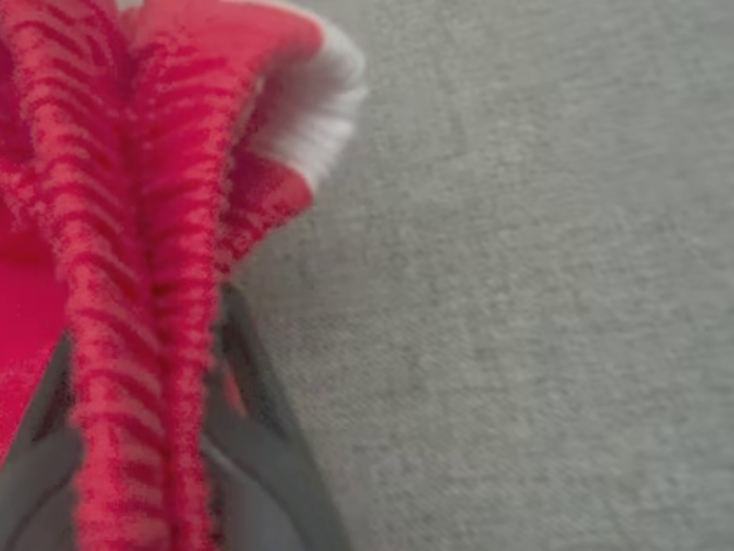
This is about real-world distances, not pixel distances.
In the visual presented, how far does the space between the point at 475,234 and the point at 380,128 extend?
28mm

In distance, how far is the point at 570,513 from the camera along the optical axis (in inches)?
4.55

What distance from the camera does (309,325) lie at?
0.135 metres

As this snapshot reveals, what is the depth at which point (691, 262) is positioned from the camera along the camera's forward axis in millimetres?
130

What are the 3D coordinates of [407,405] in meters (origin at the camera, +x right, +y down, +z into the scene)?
(0.005, 0.018, 0.126)

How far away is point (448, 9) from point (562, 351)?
7.2cm

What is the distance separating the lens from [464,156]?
0.481ft

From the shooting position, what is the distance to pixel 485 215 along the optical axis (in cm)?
14.0

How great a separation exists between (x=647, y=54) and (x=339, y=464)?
83 mm

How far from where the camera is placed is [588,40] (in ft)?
0.509

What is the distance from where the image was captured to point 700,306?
0.416ft

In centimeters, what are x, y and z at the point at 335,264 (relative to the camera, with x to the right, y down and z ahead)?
(-0.5, -0.2, 14.0)

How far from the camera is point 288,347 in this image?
0.133m

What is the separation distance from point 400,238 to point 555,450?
40 mm

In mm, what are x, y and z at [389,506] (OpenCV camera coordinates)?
(2, 30, 119)

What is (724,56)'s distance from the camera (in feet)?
0.486

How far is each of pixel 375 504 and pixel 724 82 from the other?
0.083m
